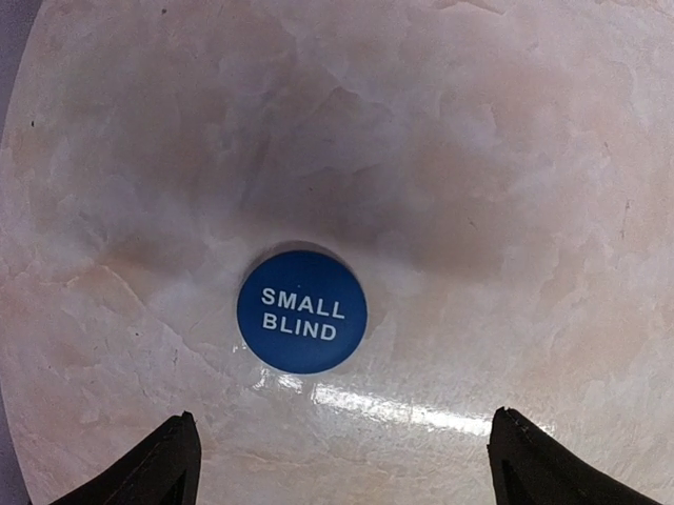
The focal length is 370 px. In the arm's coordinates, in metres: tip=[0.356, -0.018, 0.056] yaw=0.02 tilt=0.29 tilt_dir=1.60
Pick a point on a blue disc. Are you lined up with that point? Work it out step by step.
Blue disc: pixel (302, 307)
Where the gripper would land: (341, 364)
Error right in the picture ≈ -0.015 m
Error up in the picture ≈ 0.023 m
Picture right, in the arm's axes = (cos(yaw), sin(yaw)) = (cos(0.02), sin(0.02)) = (1.000, 0.020)
Picture up, in the arm's axes = (-sin(yaw), cos(yaw)) = (-0.020, 1.000)
Move = error right × picture right + error up × picture up = -0.015 × (1.000, 0.020) + 0.023 × (-0.020, 1.000) = (-0.015, 0.023) m
New position = tip + move = (0.356, -0.018) + (-0.015, 0.023) = (0.341, 0.005) m
Length of the move = √((-0.015)² + 0.023²) = 0.027 m
Lined up (within 0.02 m)? 0.027 ≥ 0.02, so no
